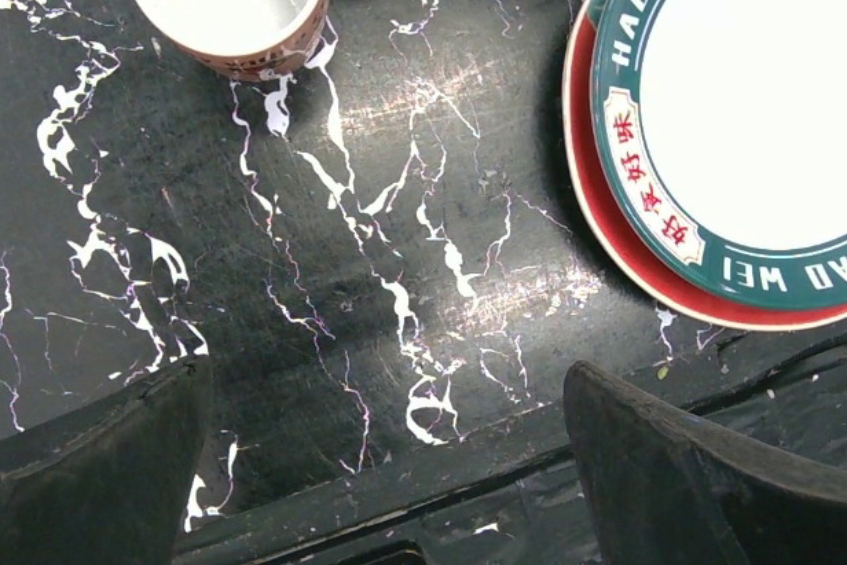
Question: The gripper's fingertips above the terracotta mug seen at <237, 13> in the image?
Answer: no

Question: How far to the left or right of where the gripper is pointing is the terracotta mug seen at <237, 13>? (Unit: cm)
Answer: left 6.0

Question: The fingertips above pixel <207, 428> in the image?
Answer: yes

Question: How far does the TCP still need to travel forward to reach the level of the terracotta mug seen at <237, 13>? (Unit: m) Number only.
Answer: 0.154

